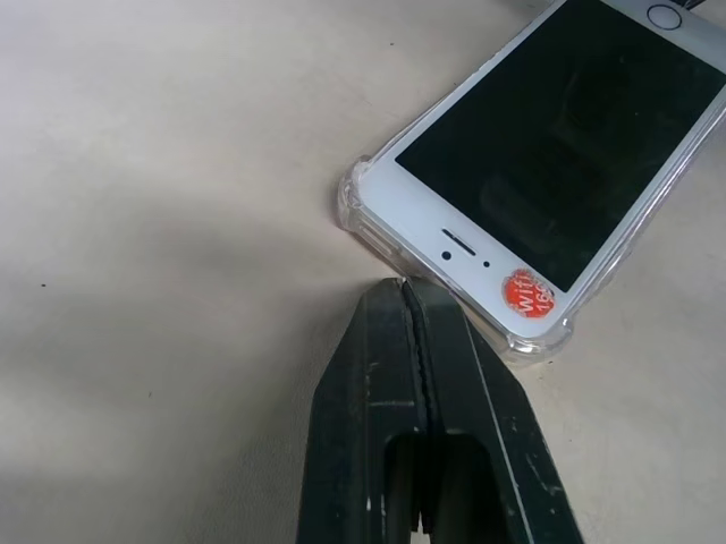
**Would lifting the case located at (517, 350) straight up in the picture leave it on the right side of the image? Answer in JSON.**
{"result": "yes"}

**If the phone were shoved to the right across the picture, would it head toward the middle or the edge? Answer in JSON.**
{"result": "the edge"}

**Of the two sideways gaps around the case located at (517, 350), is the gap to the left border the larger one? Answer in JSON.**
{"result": "yes"}

